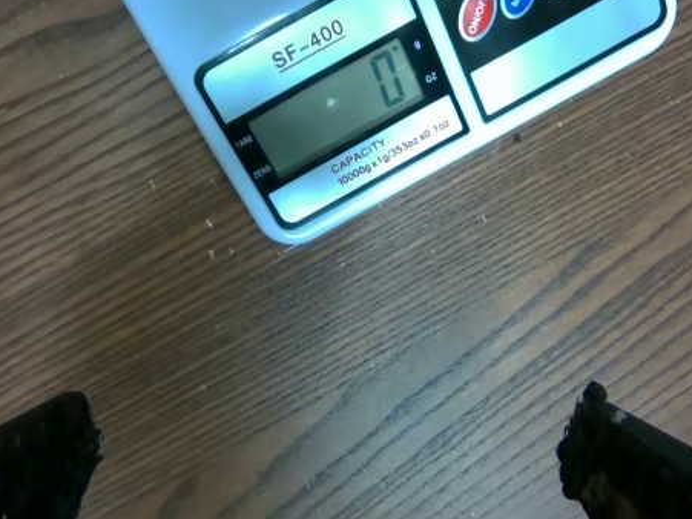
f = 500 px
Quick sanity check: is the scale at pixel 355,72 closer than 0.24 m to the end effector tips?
Yes.

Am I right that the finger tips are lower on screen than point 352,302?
Yes.

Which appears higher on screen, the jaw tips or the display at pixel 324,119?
The display at pixel 324,119 is higher in the picture.

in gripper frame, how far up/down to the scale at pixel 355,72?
The up/down offset of the scale at pixel 355,72 from the tool axis, in the end effector's frame, is 53 mm up.

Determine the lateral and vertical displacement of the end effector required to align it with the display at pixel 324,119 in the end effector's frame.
Move the gripper 4 mm left and 40 mm up.

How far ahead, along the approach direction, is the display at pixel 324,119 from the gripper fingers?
About 82 mm along the axis.

